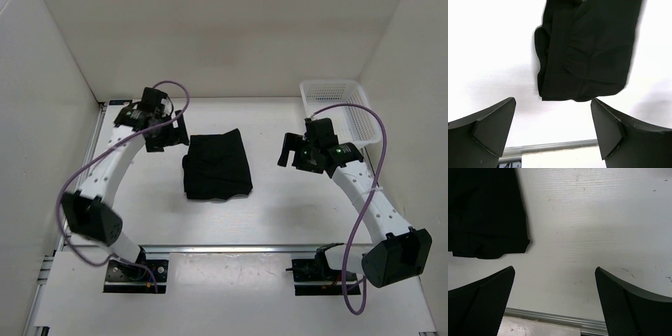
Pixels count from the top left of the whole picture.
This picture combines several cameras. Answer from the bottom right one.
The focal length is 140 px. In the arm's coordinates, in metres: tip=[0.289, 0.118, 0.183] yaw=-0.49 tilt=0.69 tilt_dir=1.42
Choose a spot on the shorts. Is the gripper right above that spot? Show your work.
Shorts: at (482, 214)
Where the gripper would land: (578, 243)
Error right in the image ~ -0.205 m
Error up in the image ~ 0.065 m
Image right, in the arm's axes = (cos(yaw), sin(yaw)) = (cos(-0.49), sin(-0.49)) = (0.882, -0.471)
Image up, in the arm's axes = (-sin(yaw), cos(yaw)) = (0.471, 0.882)
Move = error right * image right + error up * image up = -0.205 * (0.882, -0.471) + 0.065 * (0.471, 0.882) = (-0.150, 0.154) m
Target = tip + move = (0.289, 0.118) + (-0.150, 0.154) = (0.139, 0.272) m
Distance to move = sqrt((-0.150)**2 + 0.154**2) = 0.215 m
Lined up (within 0.02 m)? 0.215 >= 0.02, so no
